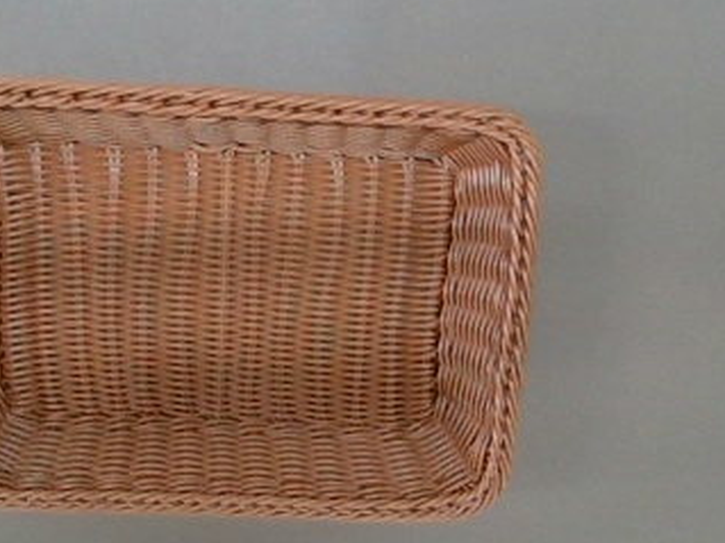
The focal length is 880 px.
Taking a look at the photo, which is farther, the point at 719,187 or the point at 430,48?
the point at 719,187

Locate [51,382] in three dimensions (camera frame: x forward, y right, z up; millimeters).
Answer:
(534, -194, -69)

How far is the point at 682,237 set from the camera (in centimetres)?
56.8

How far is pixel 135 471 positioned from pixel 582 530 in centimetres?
30.3

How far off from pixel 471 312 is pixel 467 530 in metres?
0.16

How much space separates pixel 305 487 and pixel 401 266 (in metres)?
0.14

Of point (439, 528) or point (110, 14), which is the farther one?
point (439, 528)

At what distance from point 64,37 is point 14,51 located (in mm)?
30

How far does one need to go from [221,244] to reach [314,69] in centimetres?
11.8

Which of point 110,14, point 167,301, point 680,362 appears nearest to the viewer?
point 110,14

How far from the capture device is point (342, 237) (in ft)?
1.76

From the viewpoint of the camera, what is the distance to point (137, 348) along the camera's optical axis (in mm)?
536

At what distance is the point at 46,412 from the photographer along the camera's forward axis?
0.54 m

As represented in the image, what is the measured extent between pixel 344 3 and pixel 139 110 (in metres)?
0.14

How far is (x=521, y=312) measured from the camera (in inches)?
19.68

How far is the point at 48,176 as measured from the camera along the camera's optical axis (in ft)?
1.65

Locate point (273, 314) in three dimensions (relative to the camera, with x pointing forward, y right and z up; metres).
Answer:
(0.542, -0.056, -0.026)

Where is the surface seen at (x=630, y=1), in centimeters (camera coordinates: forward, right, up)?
(52.8, 15.6, 15.9)

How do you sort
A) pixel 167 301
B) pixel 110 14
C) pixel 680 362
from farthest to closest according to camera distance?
pixel 680 362 → pixel 167 301 → pixel 110 14

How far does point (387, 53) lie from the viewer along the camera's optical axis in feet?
1.70

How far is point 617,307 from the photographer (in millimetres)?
574

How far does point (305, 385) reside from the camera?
0.56m

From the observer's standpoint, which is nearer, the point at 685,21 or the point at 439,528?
the point at 685,21
